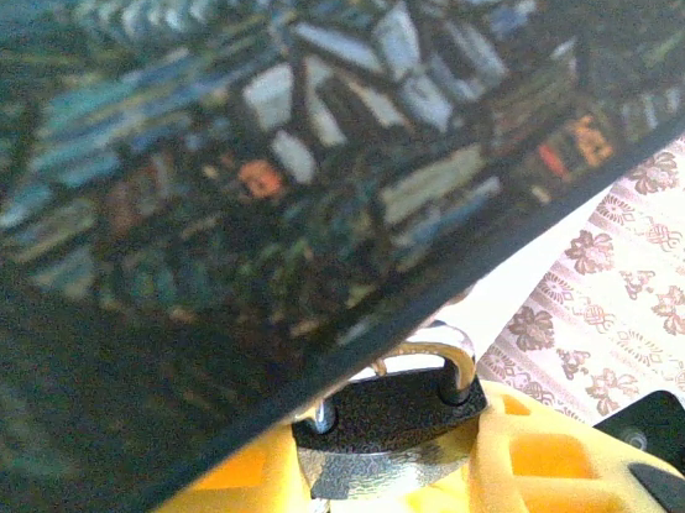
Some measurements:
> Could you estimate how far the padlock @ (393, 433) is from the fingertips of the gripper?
About 1.3 cm.
